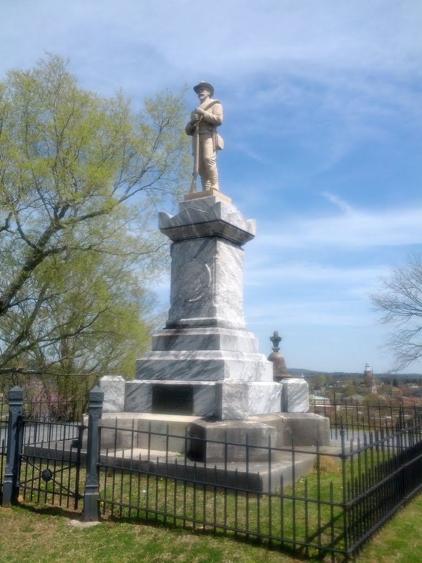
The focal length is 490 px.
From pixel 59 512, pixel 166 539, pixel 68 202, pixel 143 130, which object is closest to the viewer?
pixel 166 539

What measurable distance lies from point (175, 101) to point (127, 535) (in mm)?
14403

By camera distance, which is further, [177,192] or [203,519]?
[177,192]

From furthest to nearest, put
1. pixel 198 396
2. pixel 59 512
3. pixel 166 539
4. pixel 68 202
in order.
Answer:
pixel 68 202, pixel 198 396, pixel 59 512, pixel 166 539

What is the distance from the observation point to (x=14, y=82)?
45.3ft

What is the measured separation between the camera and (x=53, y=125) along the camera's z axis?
1351 cm

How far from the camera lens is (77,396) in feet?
62.8

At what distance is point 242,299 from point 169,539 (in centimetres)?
492

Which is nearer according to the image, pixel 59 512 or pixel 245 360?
pixel 59 512

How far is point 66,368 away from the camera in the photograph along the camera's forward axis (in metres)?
18.2

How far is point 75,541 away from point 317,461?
8.03 ft

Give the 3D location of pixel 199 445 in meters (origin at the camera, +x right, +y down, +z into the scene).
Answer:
(-0.15, 2.06, 6.20)

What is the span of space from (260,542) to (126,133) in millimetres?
12776

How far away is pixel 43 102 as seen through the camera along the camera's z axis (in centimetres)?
1376

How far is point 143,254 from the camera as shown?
50.5 ft

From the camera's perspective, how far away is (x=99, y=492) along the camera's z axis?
17.7 feet

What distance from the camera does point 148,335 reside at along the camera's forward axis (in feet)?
56.9

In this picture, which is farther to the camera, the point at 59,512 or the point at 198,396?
the point at 198,396

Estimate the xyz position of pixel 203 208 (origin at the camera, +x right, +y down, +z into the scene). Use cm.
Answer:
(-14, -128, 859)

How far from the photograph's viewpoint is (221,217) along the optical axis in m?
8.20

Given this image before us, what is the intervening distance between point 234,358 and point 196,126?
14.4 feet

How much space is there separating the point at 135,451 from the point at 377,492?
3.41m

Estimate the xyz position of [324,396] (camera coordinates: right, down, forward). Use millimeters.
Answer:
(4512, 4577, 19547)
